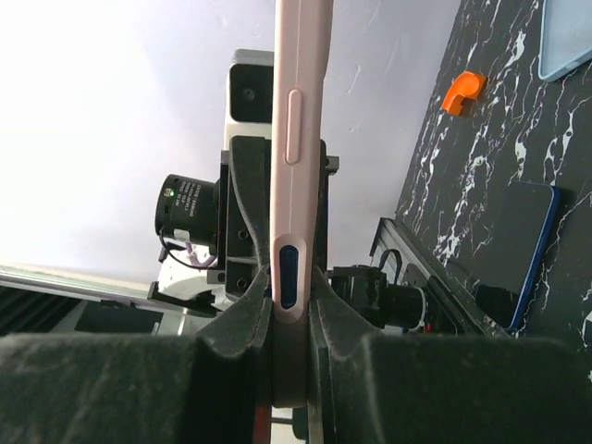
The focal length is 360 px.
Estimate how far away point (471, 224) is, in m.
0.464
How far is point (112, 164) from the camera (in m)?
0.766
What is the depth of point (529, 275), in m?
0.337
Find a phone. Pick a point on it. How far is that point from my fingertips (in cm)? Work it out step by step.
Where the fingertips would meet: at (292, 274), depth ≈ 14.9 cm
Phone: at (506, 270), depth ≈ 37.5 cm
Forward = object depth − fingertip depth = 37.5 − 14.9 = 22.6 cm
Right of the fingertips ≈ 22.0 cm
Down from the fingertips ≈ 2.7 cm
Distance = √(forward² + right² + down²) = √(22.6² + 22.0² + 2.7²) = 31.7 cm
